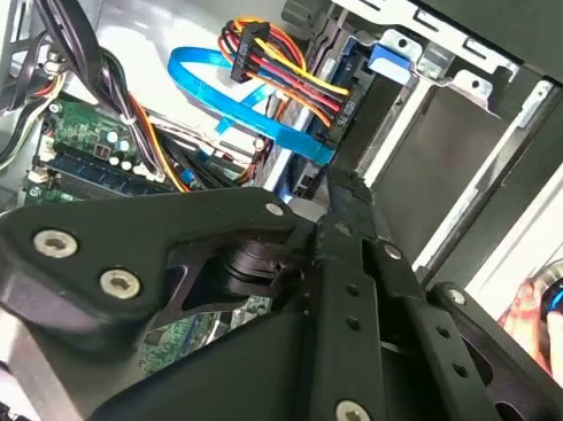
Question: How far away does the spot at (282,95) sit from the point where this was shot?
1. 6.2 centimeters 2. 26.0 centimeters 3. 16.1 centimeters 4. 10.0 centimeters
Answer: 2

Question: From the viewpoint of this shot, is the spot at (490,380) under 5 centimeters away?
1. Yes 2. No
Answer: 2

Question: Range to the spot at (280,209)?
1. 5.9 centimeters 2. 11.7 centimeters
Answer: 2

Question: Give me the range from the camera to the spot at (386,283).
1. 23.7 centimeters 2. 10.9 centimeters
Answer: 2

